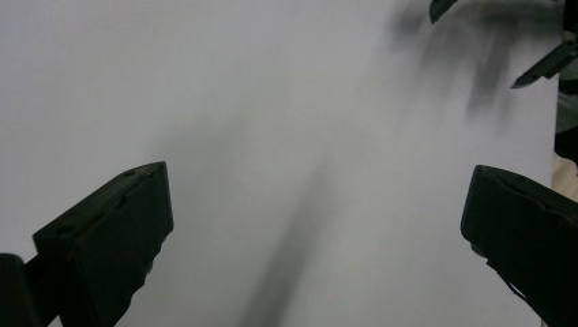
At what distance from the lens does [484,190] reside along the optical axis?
0.079 meters

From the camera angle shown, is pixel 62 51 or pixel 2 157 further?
pixel 62 51

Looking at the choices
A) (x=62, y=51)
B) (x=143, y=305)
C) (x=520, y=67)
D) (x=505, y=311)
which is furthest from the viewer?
(x=520, y=67)

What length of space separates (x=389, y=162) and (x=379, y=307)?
0.323 ft

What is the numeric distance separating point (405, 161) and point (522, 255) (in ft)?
0.515

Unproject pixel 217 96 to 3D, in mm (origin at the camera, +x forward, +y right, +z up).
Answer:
(224, -54, 51)

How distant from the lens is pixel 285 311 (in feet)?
0.564

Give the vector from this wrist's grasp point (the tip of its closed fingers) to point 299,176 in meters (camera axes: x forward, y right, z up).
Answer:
(0.092, -0.003, -0.001)

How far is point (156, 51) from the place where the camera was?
23.4 centimetres

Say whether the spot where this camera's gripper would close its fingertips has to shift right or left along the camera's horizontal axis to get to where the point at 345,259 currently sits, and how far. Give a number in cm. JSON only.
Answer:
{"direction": "right", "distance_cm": 2.6}

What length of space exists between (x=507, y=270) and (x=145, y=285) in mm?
173

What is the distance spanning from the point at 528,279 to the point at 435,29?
0.278m

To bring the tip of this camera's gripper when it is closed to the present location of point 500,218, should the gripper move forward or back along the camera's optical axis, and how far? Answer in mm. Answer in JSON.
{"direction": "back", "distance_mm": 39}

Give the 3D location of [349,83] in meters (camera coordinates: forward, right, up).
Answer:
(0.243, 0.050, 0.066)

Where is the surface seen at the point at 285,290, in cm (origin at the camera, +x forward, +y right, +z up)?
(17.6, -0.2, -7.6)

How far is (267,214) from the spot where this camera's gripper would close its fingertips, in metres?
0.087

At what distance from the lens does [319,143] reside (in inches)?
8.59

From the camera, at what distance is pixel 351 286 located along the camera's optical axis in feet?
0.595

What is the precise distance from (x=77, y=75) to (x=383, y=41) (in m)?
0.252

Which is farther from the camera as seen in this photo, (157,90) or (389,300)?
(157,90)

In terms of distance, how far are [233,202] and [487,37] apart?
0.288 meters

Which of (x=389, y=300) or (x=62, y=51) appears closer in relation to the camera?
(x=389, y=300)

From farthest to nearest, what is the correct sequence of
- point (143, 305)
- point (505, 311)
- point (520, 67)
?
point (520, 67) > point (505, 311) > point (143, 305)

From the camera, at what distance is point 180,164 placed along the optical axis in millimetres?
200

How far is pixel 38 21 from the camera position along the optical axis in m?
0.231

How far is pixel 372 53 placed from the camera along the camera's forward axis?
259 millimetres

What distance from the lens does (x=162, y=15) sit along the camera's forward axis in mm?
249
